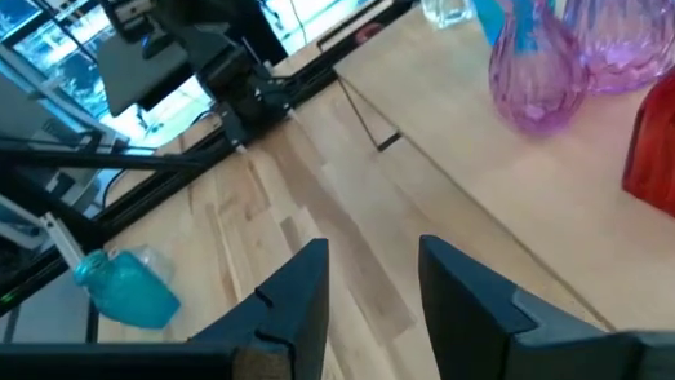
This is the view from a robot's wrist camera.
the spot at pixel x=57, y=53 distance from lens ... 302 cm
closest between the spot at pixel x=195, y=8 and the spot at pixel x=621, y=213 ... the spot at pixel x=621, y=213
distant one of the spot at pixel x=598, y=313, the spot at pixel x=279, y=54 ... the spot at pixel x=279, y=54
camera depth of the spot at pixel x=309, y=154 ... 64 cm
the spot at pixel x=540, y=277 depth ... 38 cm
